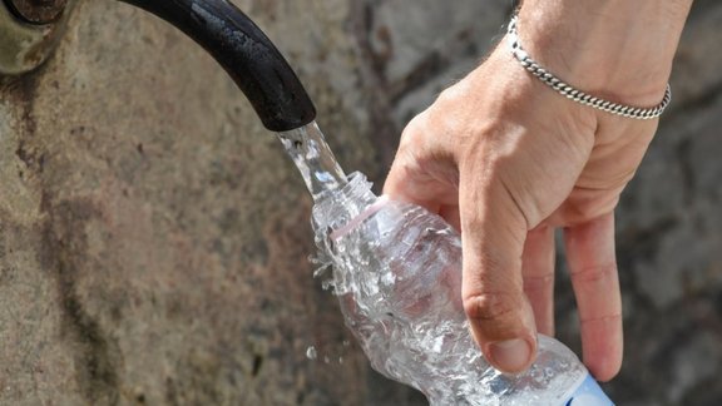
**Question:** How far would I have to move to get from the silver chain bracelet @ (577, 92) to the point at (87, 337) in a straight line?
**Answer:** ~23.6 cm

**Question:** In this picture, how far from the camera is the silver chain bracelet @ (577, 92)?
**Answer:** ~68.8 cm

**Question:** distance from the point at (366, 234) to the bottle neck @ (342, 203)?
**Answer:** ~1.6 cm

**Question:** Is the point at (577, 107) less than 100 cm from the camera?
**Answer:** yes

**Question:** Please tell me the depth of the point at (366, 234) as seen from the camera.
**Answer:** ~72.2 cm

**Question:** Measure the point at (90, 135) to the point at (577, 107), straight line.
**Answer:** ~21.5 cm

